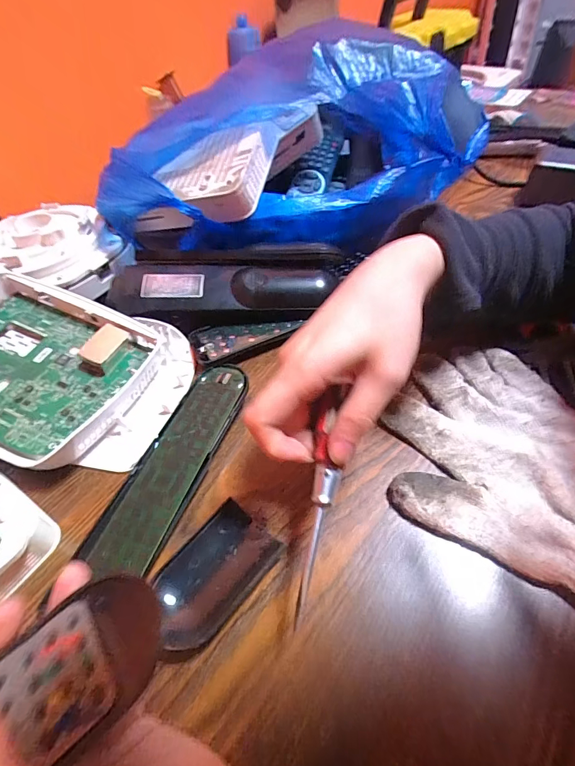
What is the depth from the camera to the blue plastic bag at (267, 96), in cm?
40.0
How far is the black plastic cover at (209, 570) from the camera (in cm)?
22.1
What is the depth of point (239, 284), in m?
0.34
